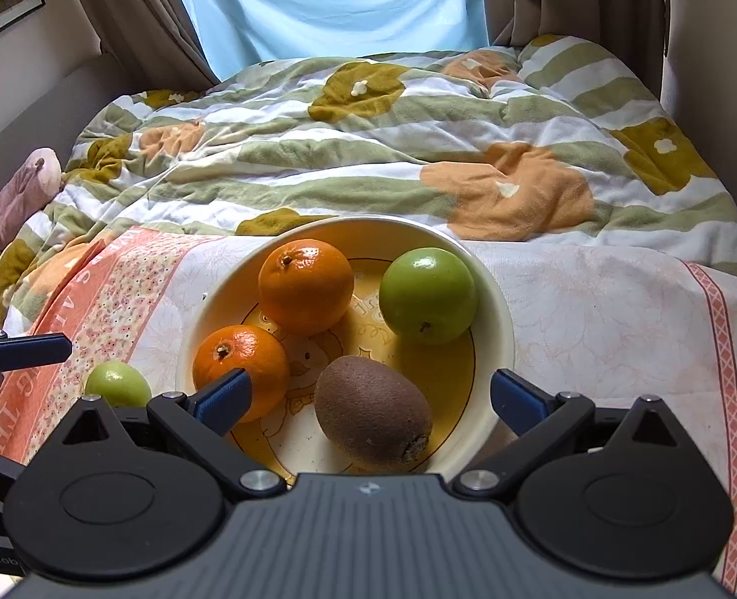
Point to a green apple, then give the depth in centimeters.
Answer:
[428,296], 19.3 centimeters

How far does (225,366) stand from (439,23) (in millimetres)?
1390

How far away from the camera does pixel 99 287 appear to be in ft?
1.140

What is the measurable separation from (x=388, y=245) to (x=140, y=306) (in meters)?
0.244

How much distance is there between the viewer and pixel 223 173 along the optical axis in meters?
0.772

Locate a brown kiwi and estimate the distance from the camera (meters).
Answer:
(373, 416), 0.168 meters

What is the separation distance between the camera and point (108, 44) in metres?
1.054

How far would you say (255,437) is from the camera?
0.685 ft

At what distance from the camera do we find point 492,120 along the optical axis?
2.074 ft

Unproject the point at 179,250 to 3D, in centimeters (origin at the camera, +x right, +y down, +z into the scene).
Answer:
(-19.6, -4.9, 35.0)

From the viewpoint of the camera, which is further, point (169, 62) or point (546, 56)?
point (169, 62)

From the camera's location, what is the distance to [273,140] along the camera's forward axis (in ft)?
2.501

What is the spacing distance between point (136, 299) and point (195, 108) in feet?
3.536

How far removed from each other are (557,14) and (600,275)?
0.962 m

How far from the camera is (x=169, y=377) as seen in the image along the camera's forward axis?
256mm

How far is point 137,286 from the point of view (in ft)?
1.079

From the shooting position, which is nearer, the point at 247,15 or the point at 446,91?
the point at 446,91

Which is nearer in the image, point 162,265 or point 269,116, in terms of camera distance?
point 162,265

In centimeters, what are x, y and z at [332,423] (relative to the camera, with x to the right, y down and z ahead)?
(-1.8, 6.1, 17.7)
